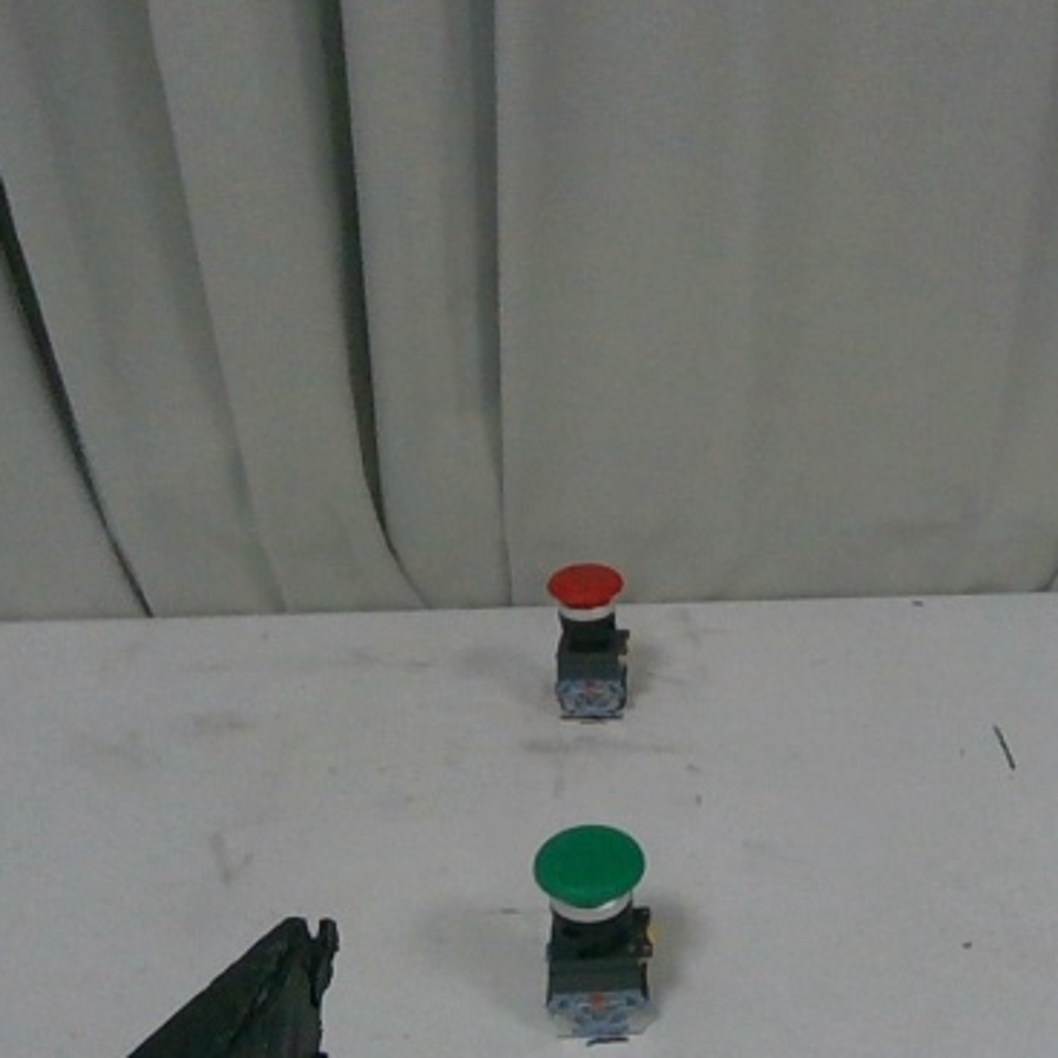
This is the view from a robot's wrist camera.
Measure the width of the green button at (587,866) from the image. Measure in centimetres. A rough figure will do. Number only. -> 4
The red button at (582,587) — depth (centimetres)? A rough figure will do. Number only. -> 58
